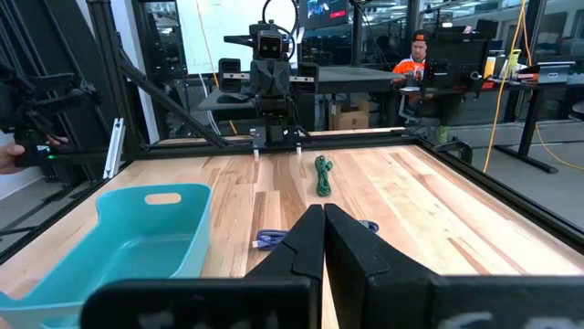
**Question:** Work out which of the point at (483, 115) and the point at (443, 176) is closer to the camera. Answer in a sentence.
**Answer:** Checking the point at (483, 115) against the point at (443, 176), the one with less depth is the point at (443, 176).

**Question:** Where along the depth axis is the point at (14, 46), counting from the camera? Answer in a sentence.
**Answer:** The point at (14, 46) sits 2057 millimetres from the camera.

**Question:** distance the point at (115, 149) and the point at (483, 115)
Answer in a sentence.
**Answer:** The distance of the point at (115, 149) from the point at (483, 115) is about 3972 millimetres.

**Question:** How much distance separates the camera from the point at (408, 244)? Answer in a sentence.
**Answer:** The point at (408, 244) appears at a camera distance of 386 millimetres.

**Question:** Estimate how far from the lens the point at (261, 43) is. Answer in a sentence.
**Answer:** The point at (261, 43) sits 564 millimetres from the camera.

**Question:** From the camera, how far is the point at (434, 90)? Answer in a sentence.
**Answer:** Measured from the camera, the point at (434, 90) is 2235 millimetres away.

